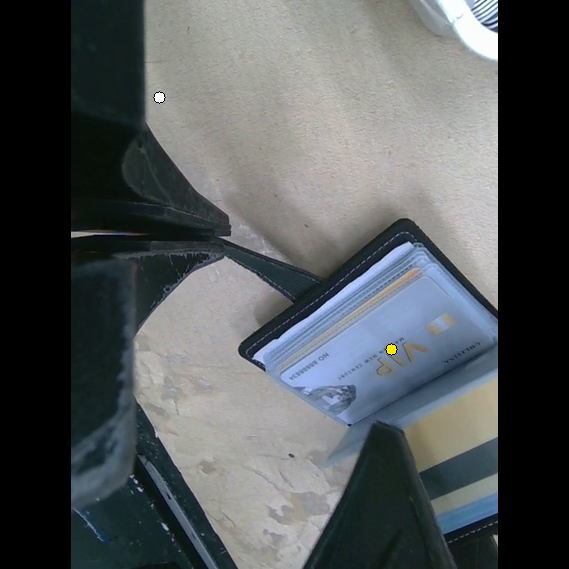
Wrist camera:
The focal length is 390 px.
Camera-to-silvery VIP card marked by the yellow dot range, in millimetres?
167
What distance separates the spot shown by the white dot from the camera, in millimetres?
161
